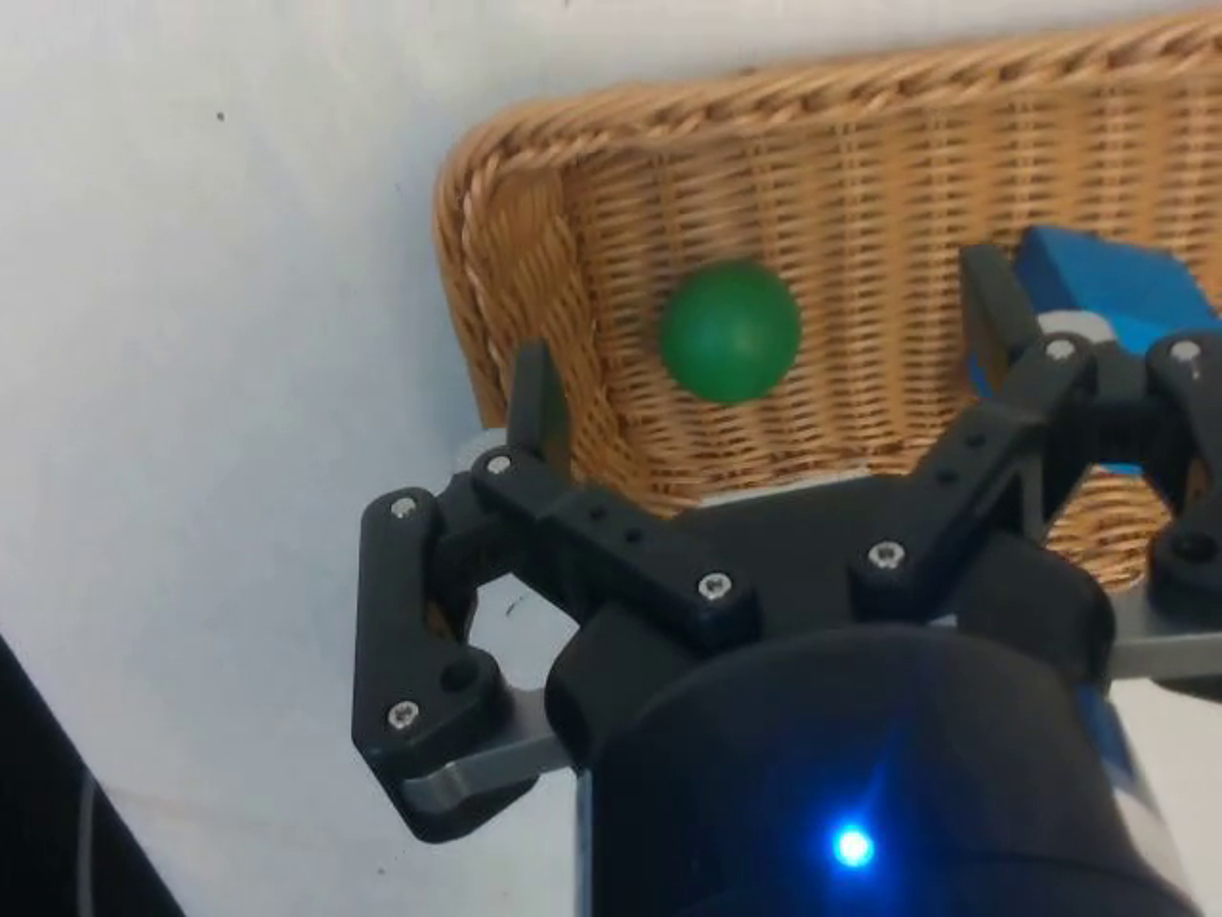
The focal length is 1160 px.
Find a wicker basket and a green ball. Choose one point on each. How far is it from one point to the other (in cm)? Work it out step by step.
Wicker basket: pixel (858, 172), depth ≈ 35.0 cm
Green ball: pixel (732, 331), depth ≈ 34.7 cm
Offset across the image ≈ 6.1 cm
Depth offset = 35.0 - 34.7 = 0.3 cm
Straight-line distance = √(offset across the image² + depth offset²) = √(6.1² + 0.3²) = 6.1 cm
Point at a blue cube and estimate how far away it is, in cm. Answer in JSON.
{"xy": [1116, 287], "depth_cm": 33.4}
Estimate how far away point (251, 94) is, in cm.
35.3
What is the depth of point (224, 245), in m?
0.386
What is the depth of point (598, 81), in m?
0.347
